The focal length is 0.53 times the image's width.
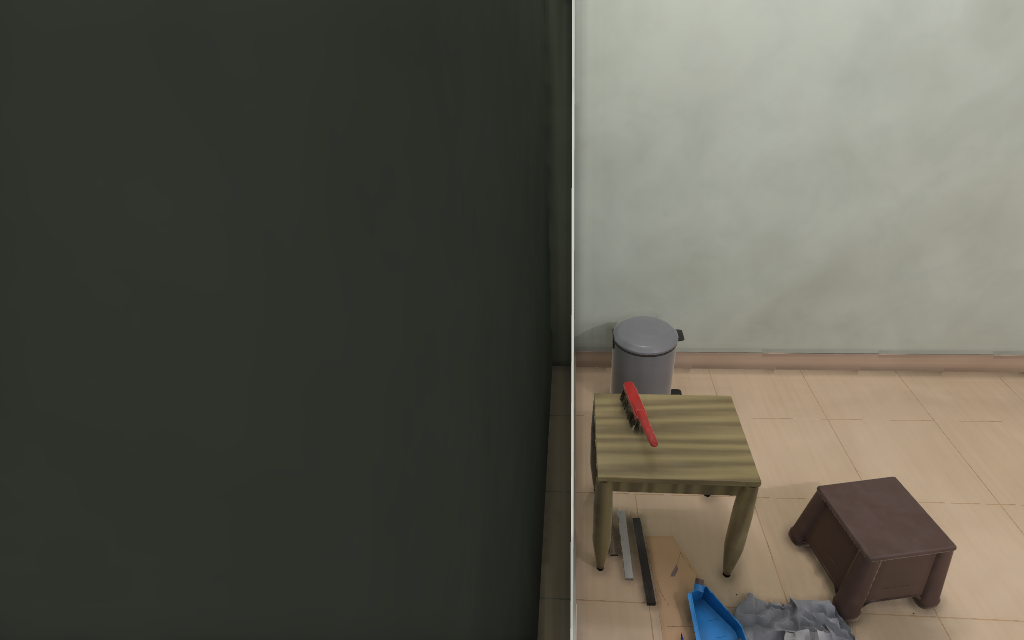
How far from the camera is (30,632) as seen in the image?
4.04 inches

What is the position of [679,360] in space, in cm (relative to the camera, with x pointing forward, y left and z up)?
(249.9, -75.7, -18.3)

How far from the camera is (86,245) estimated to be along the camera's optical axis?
114 millimetres

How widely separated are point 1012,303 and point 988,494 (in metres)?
0.831

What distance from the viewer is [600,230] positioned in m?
2.199

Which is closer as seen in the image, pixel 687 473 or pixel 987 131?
pixel 687 473

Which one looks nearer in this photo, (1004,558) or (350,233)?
(350,233)

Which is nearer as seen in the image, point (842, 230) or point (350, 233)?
point (350, 233)

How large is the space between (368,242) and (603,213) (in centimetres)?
197.2

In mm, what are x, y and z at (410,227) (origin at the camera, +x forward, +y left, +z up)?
(340, 62, 57)

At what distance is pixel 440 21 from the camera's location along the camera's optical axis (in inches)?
16.34

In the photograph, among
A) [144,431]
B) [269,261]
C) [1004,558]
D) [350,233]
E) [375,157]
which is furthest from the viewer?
[1004,558]

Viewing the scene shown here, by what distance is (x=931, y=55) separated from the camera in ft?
5.789

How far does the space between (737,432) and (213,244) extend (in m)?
1.633

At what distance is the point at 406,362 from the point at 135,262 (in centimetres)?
21.1

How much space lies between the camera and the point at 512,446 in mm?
911

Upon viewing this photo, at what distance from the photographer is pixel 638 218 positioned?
7.074ft

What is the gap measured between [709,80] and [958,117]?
84.1 cm

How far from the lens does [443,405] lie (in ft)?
1.403

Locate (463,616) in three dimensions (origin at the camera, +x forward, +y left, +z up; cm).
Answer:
(50.8, 4.5, -27.2)

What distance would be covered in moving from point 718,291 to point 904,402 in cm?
87.2

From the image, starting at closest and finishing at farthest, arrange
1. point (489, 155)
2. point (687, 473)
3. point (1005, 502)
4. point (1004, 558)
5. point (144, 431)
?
point (144, 431) < point (489, 155) < point (687, 473) < point (1004, 558) < point (1005, 502)

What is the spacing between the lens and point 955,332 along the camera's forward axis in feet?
7.540
